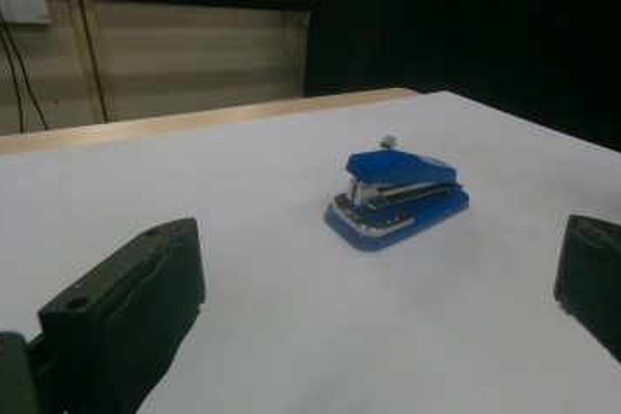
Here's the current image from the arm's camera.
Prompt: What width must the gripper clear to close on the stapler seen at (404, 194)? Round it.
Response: 7 centimeters.

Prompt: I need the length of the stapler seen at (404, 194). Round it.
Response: 11 centimeters.

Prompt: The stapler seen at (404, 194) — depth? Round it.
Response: 30 centimeters.

